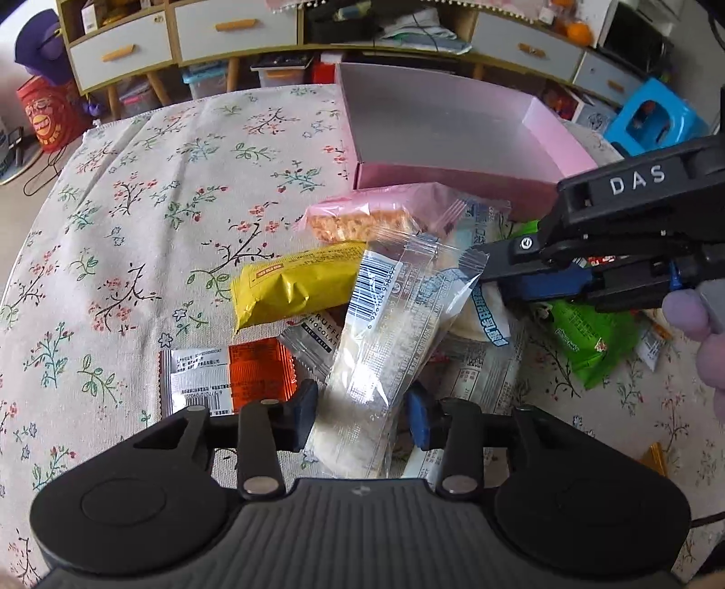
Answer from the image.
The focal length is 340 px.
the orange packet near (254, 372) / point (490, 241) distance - 0.137 m.
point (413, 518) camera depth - 0.051 m.
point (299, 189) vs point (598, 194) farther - Point (299, 189).
